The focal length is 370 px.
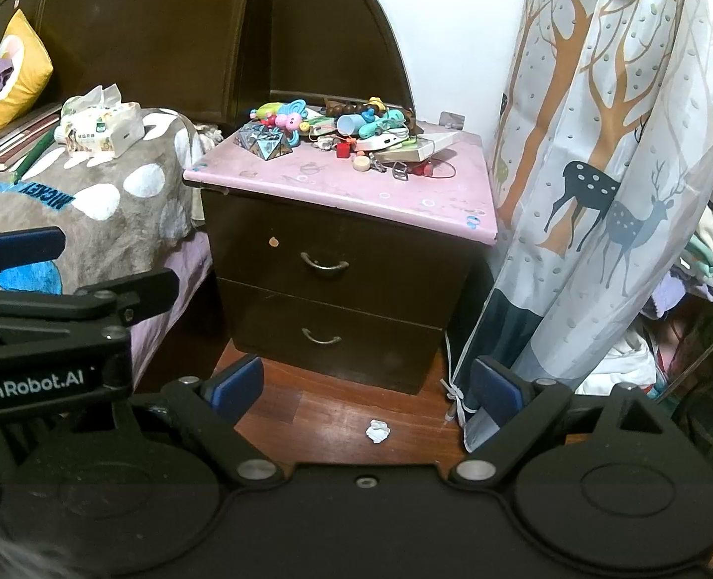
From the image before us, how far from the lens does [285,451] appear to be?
0.690 m

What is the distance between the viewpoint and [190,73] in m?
0.589

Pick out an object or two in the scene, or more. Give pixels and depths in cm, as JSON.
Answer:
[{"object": "crumpled paper scrap", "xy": [377, 431], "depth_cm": 73.9}, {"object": "deer-print fabric wardrobe", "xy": [614, 154], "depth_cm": 31.5}, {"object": "tissue pack", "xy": [103, 128], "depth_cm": 45.6}, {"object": "dark wooden nightstand", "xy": [334, 273], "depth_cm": 58.7}, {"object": "grey Mickey blanket", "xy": [91, 198], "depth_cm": 42.2}]

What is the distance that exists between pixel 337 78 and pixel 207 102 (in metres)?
0.279

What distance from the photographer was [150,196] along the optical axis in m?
0.518

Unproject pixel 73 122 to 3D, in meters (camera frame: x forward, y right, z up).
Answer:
(0.455, -0.495, 0.284)

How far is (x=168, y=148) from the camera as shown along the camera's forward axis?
55.0 cm

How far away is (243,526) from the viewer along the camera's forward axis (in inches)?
1.72

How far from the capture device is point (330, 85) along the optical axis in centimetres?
71.6

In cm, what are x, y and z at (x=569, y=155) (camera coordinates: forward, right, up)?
(35.8, 24.5, 15.5)

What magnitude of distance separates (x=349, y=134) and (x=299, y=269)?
0.232 meters

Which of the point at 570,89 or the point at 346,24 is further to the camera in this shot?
the point at 346,24

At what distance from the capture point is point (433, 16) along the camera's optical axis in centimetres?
58.2

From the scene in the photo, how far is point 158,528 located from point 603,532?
6.4 cm

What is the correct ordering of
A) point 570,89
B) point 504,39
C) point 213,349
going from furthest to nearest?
point 213,349, point 504,39, point 570,89

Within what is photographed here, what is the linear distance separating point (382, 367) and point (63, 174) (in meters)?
0.706

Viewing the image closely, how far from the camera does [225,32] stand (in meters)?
0.541
